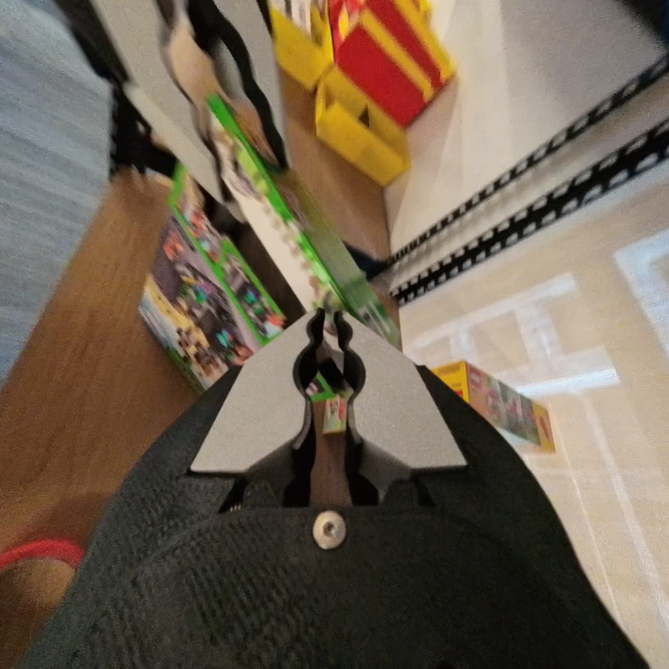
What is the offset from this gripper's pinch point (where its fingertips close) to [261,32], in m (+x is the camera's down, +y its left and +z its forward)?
(-0.155, 0.039, 0.003)

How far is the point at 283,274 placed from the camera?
16.4 centimetres

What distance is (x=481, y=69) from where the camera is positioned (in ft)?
2.374

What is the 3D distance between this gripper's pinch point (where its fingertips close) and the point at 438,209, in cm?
69.0

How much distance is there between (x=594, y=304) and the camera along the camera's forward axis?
406 mm

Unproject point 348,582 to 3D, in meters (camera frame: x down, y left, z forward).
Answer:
(0.039, -0.002, 0.044)

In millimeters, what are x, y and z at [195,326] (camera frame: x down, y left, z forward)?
(-8, 140, 283)

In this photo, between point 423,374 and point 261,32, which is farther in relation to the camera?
point 261,32

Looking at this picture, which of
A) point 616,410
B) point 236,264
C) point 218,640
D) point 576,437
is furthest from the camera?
point 576,437

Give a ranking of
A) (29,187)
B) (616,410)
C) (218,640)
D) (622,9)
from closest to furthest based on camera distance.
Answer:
(218,640) → (616,410) → (622,9) → (29,187)

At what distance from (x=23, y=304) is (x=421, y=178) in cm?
162.9

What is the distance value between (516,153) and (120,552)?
778mm

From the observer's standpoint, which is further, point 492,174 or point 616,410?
point 492,174

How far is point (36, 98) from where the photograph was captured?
1490mm

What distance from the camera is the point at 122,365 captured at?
0.336 metres

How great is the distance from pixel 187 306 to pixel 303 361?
223 mm

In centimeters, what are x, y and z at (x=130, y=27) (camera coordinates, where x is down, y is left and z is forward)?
(-13.8, 9.2, 12.6)

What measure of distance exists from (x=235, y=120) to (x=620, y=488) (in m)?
0.543

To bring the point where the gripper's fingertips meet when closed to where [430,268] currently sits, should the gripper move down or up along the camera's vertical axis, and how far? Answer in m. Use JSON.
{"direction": "up", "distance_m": 0.137}

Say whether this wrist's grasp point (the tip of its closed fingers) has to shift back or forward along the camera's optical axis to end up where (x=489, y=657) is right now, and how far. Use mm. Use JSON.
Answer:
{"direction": "back", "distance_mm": 116}

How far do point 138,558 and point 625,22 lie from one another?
0.868m

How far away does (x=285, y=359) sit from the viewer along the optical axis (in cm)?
9.8

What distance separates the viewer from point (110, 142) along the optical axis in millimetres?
378

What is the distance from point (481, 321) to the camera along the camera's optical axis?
53.9cm

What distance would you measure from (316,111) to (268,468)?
0.971m

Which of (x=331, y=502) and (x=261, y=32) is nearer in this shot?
(x=261, y=32)

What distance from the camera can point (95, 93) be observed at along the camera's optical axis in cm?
170.2
